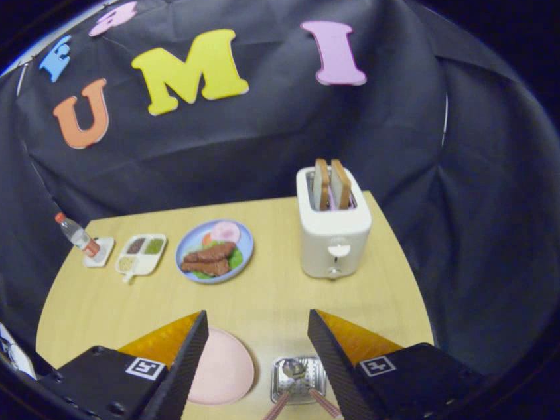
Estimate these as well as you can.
1. Point (x=246, y=102): more than 100 cm from the lens or not? (yes/no)
no
2. Would you say point (x=162, y=237) lies more than 100 cm from where the camera is? (yes/no)
no
3. Depth reading at point (x=261, y=81)? No need to be exact.
roughly 52 cm
4. Distance of point (x=373, y=170) from the lens? No need to be exact.
roughly 73 cm
5. point (x=365, y=101) or the table at (x=263, y=298) nearer to camera
the table at (x=263, y=298)
6. Between the table at (x=263, y=298) and point (x=365, y=101), what's the distance? No need to be exact.
roughly 70 cm
7. At what distance from the camera does point (x=163, y=241) appear? No need to be exact.
roughly 54 cm
8. Estimate depth: point (x=283, y=149). No need to be exact.
roughly 67 cm
